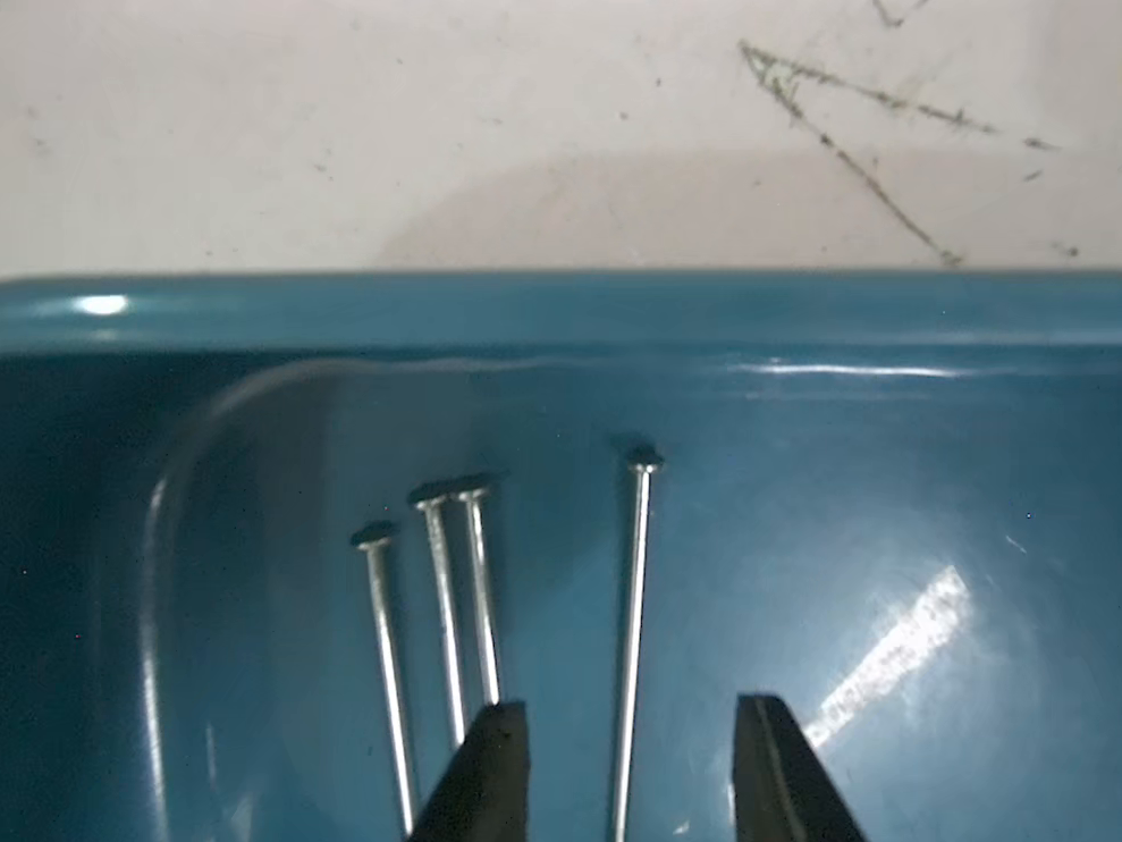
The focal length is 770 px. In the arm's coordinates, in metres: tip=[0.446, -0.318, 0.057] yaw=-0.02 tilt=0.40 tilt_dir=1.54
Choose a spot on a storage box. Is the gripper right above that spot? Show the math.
Storage box: at (735, 313)
Where the gripper would land: (635, 620)
Offset right in the picture: about 0.008 m
Offset up in the picture: about 0.053 m
Picture right, in the arm's axes = (cos(yaw), sin(yaw)) = (cos(-0.02), sin(-0.02)) = (1.000, -0.020)
Picture up, in the arm's axes = (-sin(yaw), cos(yaw)) = (0.020, 1.000)
Move = offset right * picture right + offset up * picture up = 0.008 * (1.000, -0.020) + 0.053 * (0.020, 1.000) = (0.009, 0.053) m
Goal = tip + move = (0.446, -0.318) + (0.009, 0.053) = (0.455, -0.265) m
Length of the move = sqrt(0.009^2 + 0.053^2) = 0.054 m
Lined up (within 0.02 m)? 0.054 >= 0.02, so no
